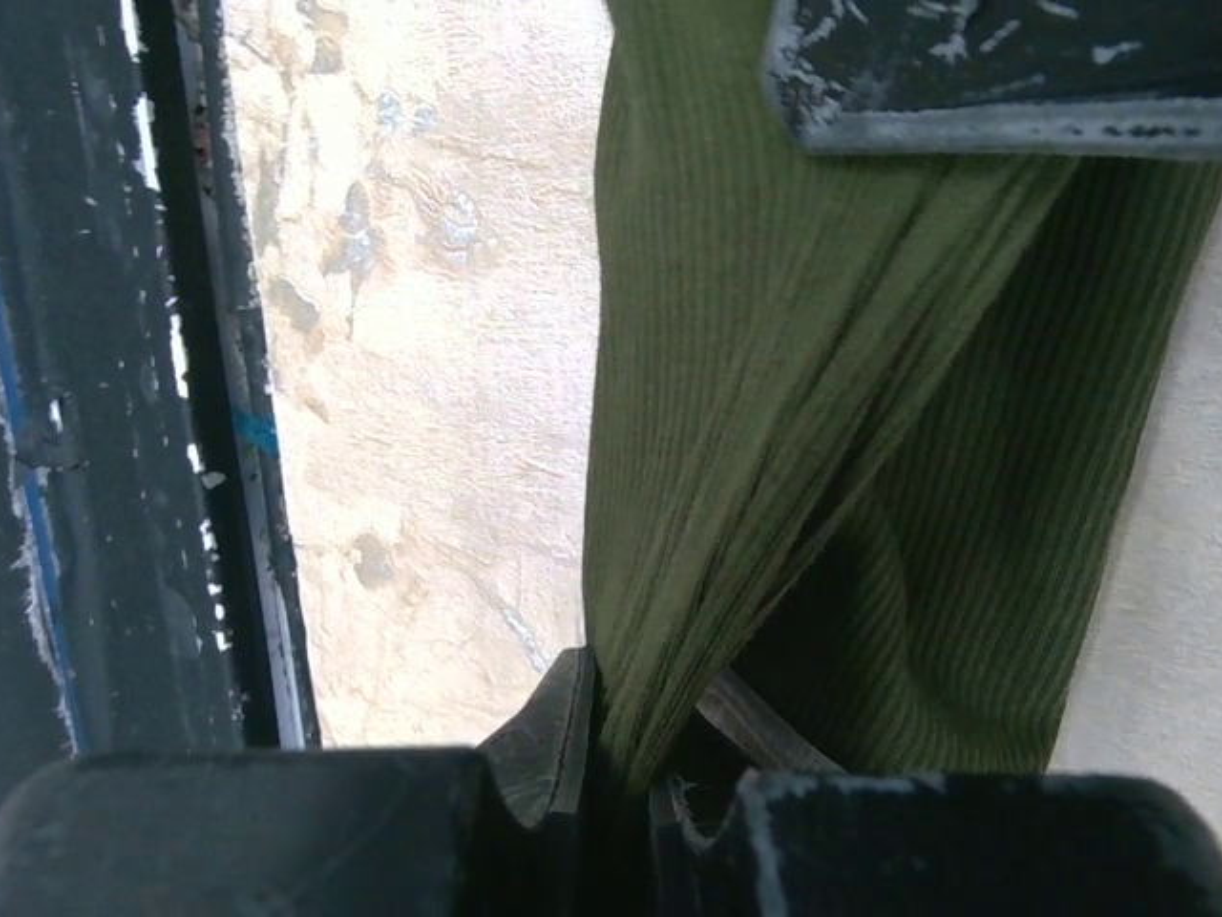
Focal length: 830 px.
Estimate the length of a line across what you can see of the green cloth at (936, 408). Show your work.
Physical span ≈ 7.8 cm
Endpoints: (595, 399), (1146, 415)
Span in pixels = √((1146 − 595)² + (415 − 399)²) = 551 px
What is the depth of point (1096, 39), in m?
0.060
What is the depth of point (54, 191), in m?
0.189
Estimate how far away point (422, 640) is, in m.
0.183
